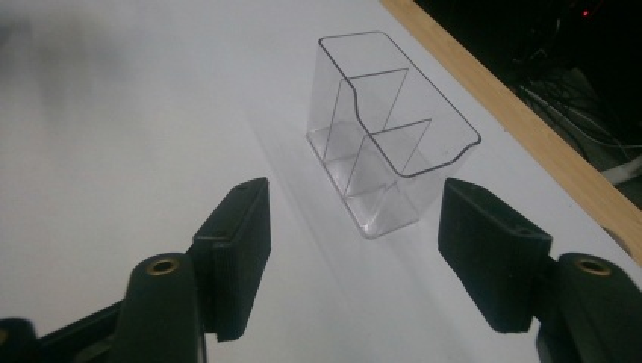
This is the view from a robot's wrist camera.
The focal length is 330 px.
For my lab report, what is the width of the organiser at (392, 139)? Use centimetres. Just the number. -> 13.7
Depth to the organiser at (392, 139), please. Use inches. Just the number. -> 9.8
